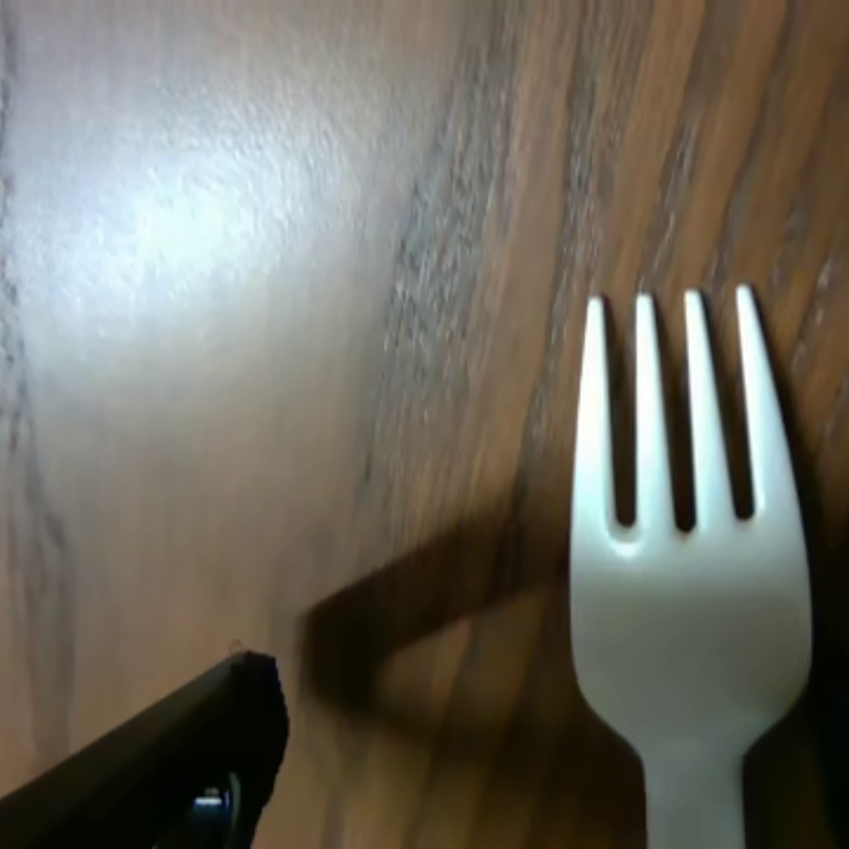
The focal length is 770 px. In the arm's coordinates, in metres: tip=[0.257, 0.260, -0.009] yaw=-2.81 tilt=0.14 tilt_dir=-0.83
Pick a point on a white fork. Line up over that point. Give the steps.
White fork: at (694, 567)
Spot straight below the gripper: (532, 680)
Gap right in the image ≈ 0.019 m
Gap up in the image ≈ 0.020 m
Image right, in the arm's axes = (cos(yaw), sin(yaw)) = (cos(-2.81), sin(-2.81)) = (-0.946, -0.326)
Image up, in the arm's axes = (-sin(yaw), cos(yaw)) = (0.326, -0.946)
Move = gap right × image right + gap up × image up = 0.019 × (-0.946, -0.326) + 0.020 × (0.326, -0.946) = (-0.011, -0.025) m
Target = tip + move = (0.257, 0.260) + (-0.011, -0.025) = (0.246, 0.235) m
Distance to move = √((-0.011)² + (-0.025)²) = 0.027 m
Lined up to begin with (within 0.02 m)? 0.027 ≥ 0.02, so no
